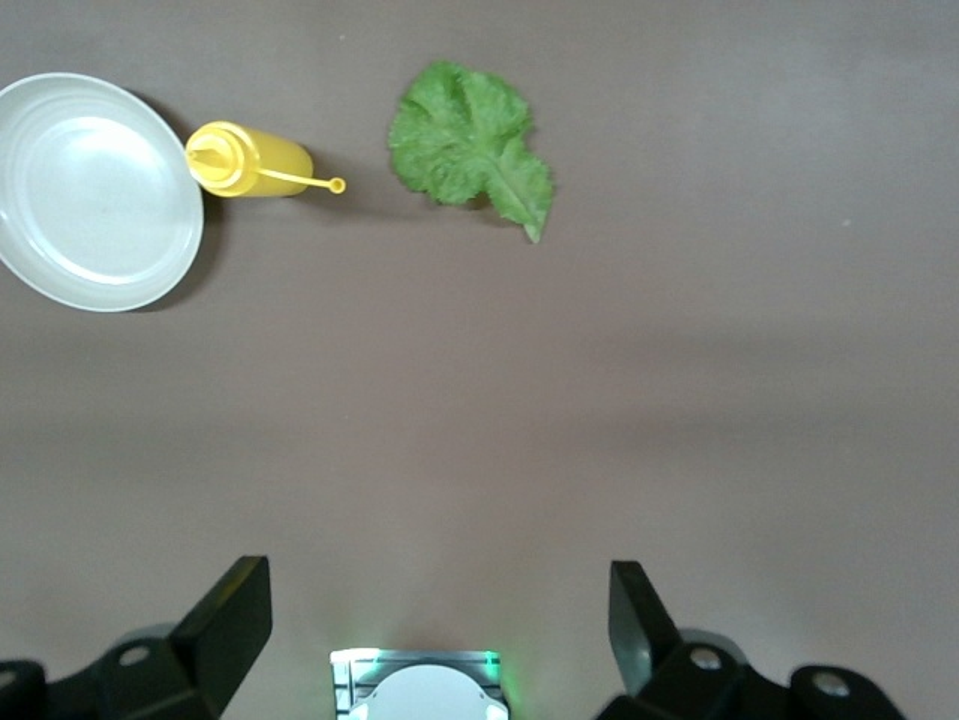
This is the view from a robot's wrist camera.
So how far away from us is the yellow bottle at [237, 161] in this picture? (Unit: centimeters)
37.4 centimeters.
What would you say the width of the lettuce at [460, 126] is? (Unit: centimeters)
14.2 centimeters.
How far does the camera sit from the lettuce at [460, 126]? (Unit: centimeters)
49.8 centimeters.
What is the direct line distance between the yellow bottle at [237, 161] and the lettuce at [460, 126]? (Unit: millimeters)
200 millimeters.
